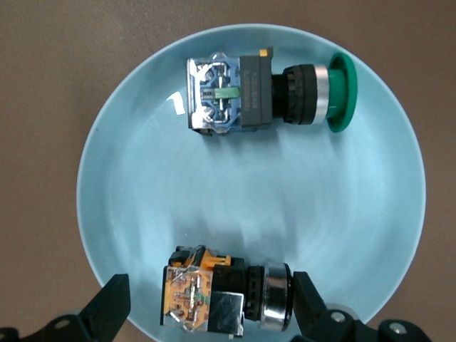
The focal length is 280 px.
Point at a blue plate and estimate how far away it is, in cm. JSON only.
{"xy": [323, 202], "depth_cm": 16.3}
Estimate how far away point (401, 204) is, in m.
0.155
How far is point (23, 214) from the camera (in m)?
0.163
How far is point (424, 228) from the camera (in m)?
0.168
